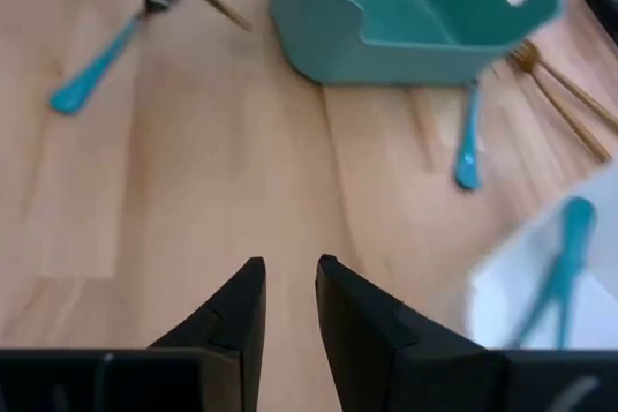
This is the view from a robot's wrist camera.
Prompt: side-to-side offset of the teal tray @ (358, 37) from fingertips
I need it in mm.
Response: 52 mm right.

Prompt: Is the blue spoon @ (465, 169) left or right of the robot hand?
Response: Right, that's it.

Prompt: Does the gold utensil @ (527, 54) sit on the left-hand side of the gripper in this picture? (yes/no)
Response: No.

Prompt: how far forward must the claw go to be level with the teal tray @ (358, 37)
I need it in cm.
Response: Roughly 16.5 cm ahead of the tips.

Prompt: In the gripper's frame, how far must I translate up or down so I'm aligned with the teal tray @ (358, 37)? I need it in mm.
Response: It's 73 mm up.

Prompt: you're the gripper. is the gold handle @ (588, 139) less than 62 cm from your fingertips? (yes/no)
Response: Yes.

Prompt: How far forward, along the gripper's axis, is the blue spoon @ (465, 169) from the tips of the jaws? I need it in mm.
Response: The blue spoon @ (465, 169) is 177 mm ahead.

